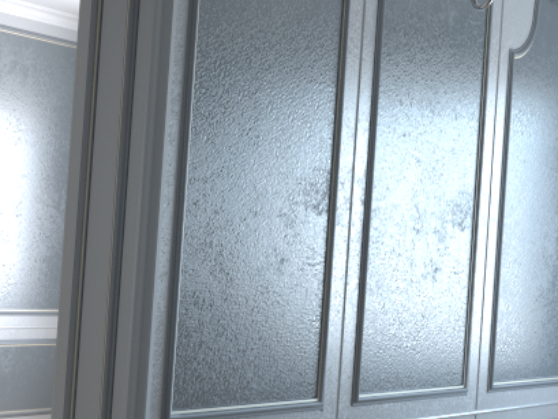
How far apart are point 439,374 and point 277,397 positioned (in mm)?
1063

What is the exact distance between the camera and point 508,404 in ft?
17.3

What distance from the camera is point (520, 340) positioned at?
17.5 feet

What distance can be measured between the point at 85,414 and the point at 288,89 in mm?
1232

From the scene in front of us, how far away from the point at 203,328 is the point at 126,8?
973mm

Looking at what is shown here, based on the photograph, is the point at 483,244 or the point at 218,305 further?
the point at 483,244

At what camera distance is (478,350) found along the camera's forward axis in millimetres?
5034

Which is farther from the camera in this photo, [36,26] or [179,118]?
[36,26]

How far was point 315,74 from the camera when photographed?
160 inches

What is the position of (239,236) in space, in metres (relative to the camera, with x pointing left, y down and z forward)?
(0.12, 0.08, 3.75)

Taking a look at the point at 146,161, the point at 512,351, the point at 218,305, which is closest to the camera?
the point at 146,161

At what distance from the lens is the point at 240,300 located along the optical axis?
12.4ft

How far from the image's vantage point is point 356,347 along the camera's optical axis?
14.1 feet

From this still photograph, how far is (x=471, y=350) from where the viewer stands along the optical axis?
16.4ft

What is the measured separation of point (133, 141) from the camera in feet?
11.3

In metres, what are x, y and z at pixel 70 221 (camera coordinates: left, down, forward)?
(0.62, 0.04, 3.59)

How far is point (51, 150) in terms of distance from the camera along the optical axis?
7.95 m

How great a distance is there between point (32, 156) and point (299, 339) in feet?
13.8

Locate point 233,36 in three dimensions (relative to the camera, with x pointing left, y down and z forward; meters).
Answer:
(0.14, -0.53, 3.70)

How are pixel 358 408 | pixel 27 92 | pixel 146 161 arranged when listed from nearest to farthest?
1. pixel 146 161
2. pixel 358 408
3. pixel 27 92

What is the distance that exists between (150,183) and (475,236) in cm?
192

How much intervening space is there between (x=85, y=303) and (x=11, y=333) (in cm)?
439
